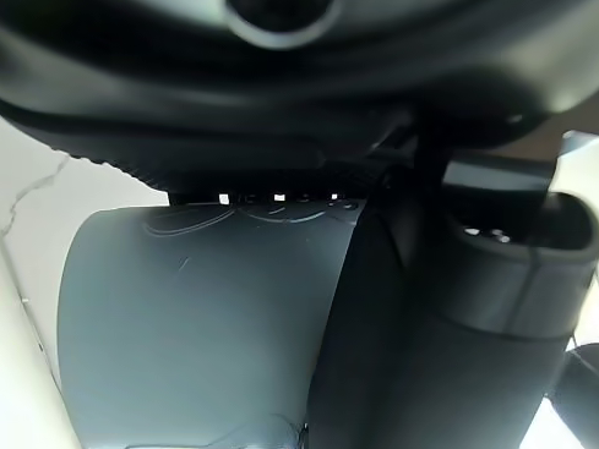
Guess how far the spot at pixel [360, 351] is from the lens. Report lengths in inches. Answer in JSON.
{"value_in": 2.5}

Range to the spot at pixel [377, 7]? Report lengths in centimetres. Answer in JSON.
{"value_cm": 4.4}

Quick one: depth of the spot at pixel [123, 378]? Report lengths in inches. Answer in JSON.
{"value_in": 3.3}

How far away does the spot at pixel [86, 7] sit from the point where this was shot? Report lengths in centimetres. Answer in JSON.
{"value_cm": 4.3}

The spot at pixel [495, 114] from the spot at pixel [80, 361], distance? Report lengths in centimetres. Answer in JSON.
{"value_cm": 9.9}

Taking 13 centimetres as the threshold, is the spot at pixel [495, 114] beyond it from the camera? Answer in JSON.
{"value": false}

